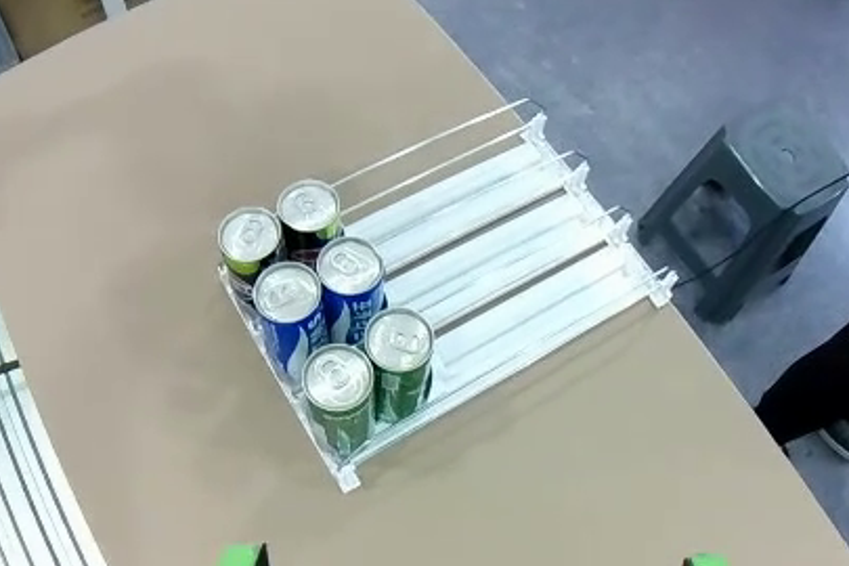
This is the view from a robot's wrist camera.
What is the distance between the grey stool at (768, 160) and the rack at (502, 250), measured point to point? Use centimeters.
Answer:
99 cm
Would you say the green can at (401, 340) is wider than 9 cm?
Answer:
nope
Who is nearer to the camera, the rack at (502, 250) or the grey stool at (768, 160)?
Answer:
the rack
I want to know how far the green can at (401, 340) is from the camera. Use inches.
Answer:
22 in
